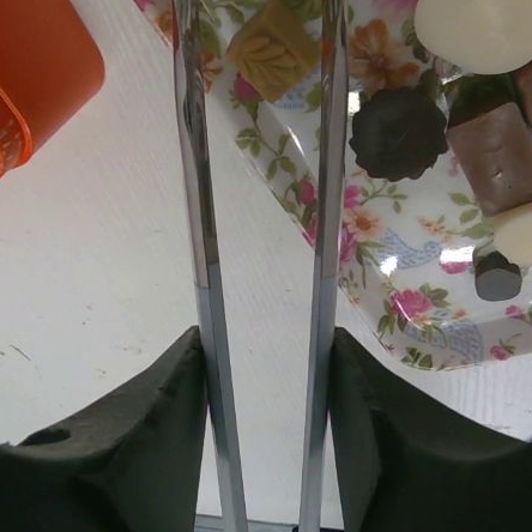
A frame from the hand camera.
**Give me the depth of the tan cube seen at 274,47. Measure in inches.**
Roughly 5.8 in from the viewpoint.

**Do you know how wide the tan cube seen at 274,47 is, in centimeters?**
2.2 cm, roughly.

